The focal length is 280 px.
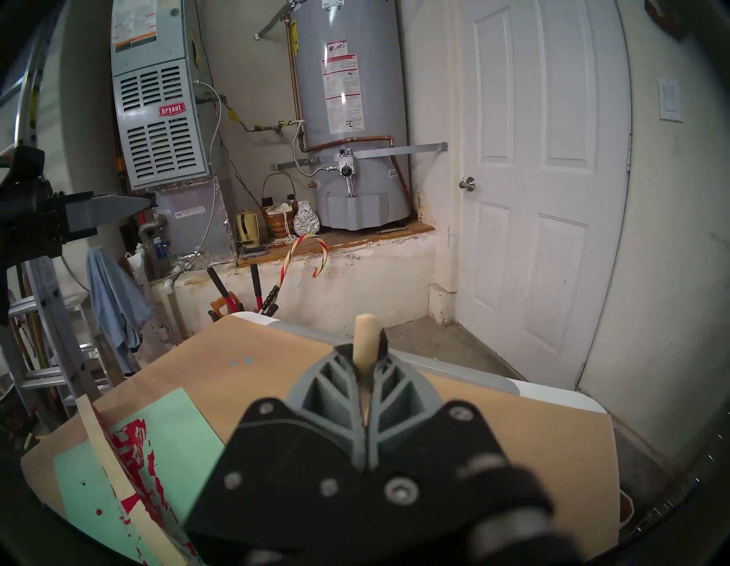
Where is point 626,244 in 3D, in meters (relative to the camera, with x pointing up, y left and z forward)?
(0.092, -0.769, 0.680)

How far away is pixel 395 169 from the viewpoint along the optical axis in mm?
1564

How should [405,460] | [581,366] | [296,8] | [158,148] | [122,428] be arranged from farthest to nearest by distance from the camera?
1. [296,8]
2. [158,148]
3. [581,366]
4. [122,428]
5. [405,460]

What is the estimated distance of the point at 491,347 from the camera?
4.764 feet

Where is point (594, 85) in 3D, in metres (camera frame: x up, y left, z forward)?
(0.575, -0.703, 0.651)

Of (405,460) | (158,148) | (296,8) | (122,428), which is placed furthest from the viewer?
(296,8)

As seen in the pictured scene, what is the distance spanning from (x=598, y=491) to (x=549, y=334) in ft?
3.38

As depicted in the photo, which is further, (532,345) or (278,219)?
(278,219)

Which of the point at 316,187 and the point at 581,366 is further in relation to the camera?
the point at 316,187

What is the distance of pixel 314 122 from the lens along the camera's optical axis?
1.48 metres

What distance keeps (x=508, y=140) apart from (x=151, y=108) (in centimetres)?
150.1

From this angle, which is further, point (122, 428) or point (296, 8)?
point (296, 8)

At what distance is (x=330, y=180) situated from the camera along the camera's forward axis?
1563 mm

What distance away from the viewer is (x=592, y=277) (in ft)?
2.73

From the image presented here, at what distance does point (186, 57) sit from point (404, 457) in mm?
1517

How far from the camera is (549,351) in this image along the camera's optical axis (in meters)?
1.07

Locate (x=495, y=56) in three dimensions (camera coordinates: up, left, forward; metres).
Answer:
(0.897, -0.547, 0.978)

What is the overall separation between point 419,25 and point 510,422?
182.5cm

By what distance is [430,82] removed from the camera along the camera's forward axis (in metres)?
1.37

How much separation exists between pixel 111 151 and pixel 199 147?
75.6 centimetres

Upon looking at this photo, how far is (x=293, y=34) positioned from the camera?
1349 millimetres

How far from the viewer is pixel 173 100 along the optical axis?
3.319 feet

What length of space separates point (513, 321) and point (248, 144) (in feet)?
6.34
